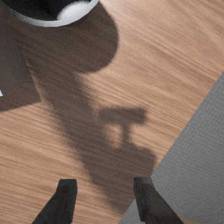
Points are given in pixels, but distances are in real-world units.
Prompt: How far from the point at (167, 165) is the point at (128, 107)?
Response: 137.6 cm.

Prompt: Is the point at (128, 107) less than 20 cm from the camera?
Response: Nope.

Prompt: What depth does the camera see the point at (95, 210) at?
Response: 30.3 cm.

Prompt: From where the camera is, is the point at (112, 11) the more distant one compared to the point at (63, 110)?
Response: Nope.

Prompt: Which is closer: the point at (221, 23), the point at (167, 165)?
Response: The point at (221, 23).

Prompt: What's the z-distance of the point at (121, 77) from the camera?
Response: 22.3 cm.

